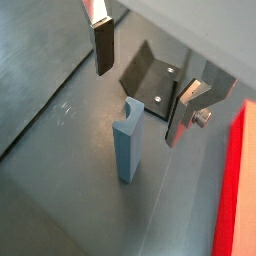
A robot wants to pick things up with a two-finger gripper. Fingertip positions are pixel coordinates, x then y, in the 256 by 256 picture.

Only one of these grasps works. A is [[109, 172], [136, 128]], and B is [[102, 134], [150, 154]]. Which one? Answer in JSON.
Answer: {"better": "B", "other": "finger_hits_object"}

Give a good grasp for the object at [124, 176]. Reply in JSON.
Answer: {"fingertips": [[116, 116], [144, 157]]}

